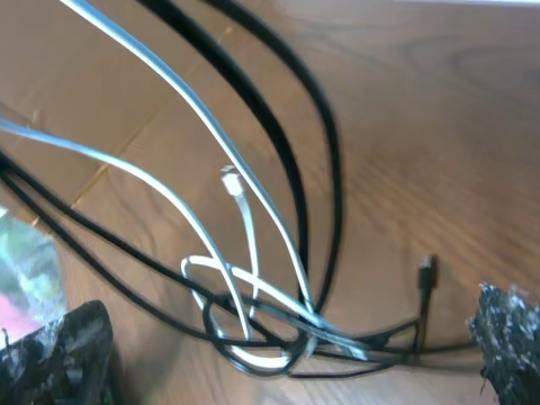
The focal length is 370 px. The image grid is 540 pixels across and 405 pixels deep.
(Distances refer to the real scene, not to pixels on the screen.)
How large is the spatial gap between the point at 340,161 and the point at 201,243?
244 millimetres

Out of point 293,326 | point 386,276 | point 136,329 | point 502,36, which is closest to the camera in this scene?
point 386,276

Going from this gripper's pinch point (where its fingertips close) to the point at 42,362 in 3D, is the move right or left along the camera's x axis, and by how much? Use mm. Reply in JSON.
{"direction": "left", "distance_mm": 47}

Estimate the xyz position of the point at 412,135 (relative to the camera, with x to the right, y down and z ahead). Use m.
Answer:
(0.177, -0.083, 0.446)

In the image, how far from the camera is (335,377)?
1.166 ft

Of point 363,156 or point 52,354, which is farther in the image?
point 363,156

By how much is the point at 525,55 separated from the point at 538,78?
1.59 inches

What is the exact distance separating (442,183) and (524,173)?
3.00 inches

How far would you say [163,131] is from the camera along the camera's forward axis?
826mm

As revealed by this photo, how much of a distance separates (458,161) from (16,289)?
1.032 meters

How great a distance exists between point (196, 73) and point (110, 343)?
2.852 ft

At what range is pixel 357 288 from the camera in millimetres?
388

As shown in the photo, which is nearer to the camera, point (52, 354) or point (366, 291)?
point (52, 354)

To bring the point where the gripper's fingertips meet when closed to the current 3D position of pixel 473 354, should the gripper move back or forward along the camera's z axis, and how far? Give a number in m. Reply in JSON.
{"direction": "forward", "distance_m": 0.206}

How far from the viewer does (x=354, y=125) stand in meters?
0.508

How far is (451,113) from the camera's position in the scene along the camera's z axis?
0.429 m

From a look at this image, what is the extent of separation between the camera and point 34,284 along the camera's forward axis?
94.6 cm

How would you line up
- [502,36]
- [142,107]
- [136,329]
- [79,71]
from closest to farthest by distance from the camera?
[502,36] < [136,329] < [79,71] < [142,107]

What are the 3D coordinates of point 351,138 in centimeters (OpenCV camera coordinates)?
(11.3, -8.8, 50.0)

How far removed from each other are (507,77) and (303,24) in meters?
0.431

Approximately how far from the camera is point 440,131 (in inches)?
16.77

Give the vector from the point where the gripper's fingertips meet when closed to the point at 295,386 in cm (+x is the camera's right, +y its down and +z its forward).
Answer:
(2.3, 15.4, 27.9)

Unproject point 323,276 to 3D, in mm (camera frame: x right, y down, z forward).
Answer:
(62, 85, 419)

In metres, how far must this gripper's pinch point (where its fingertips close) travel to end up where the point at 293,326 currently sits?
0.331

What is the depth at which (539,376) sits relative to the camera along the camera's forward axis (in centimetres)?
7.2

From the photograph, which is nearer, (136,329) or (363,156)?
(363,156)

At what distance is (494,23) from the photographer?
18.11 inches
